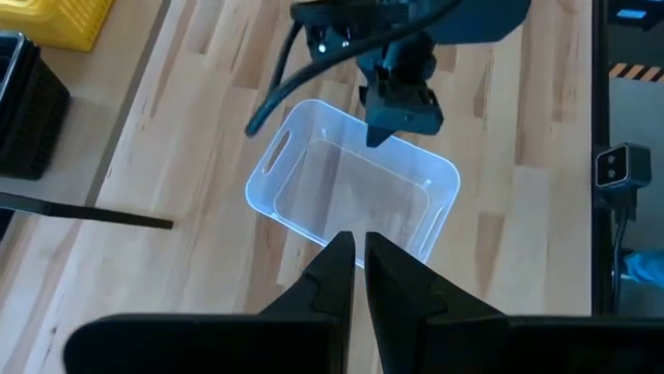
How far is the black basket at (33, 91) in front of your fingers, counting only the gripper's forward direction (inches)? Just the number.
7.1
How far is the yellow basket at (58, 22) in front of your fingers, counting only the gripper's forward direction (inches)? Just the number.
8.6
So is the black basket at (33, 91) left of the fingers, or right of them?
left
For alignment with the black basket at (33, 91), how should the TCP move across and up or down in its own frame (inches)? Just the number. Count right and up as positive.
[-9.9, 1.5]
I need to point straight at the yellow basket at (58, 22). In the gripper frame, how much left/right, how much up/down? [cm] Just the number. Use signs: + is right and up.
[-24.7, 9.3]
